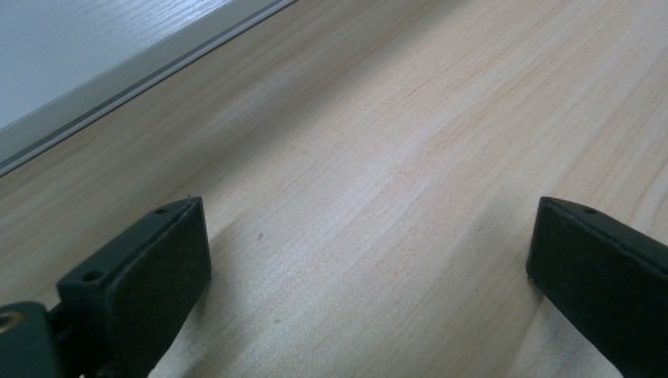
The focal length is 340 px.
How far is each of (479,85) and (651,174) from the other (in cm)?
6.4

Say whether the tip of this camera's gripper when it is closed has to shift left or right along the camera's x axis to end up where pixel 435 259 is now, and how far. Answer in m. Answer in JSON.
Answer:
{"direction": "right", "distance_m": 0.020}

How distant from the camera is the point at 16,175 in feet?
0.369

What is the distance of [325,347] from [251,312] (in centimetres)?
2.2

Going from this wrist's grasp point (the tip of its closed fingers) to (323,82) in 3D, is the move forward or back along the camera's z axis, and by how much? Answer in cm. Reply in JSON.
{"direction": "forward", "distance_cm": 1.8}

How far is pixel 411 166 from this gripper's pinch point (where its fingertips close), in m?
0.023

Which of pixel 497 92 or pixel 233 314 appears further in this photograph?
pixel 497 92

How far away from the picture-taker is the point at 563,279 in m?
0.074

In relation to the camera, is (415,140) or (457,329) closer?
(457,329)

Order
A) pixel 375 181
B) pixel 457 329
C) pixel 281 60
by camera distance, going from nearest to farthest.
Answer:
1. pixel 457 329
2. pixel 375 181
3. pixel 281 60

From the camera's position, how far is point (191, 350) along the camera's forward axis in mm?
89

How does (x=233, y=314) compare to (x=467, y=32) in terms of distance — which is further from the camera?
(x=467, y=32)

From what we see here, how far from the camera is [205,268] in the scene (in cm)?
9.4

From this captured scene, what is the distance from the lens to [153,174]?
11.3 centimetres

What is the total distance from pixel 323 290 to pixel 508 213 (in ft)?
0.205

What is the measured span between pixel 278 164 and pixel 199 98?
4.3 centimetres

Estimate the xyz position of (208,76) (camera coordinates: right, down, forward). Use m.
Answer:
(-0.049, -0.044, 0.133)

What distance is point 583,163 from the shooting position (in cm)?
11.6

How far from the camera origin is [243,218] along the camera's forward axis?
10.6 cm

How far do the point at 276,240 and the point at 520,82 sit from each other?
11.0 centimetres

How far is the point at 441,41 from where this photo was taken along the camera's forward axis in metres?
0.143

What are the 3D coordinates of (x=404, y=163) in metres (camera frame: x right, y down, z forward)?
(0.024, -0.009, 0.116)

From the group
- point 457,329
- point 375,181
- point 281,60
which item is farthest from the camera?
point 281,60

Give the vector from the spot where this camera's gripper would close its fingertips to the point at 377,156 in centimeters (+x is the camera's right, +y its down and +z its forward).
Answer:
(0.5, -1.9, 0.3)

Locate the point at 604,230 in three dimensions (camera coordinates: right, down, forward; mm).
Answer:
(52, 8, 65)

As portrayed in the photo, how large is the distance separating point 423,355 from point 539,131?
88 mm

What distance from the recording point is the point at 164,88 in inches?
5.11
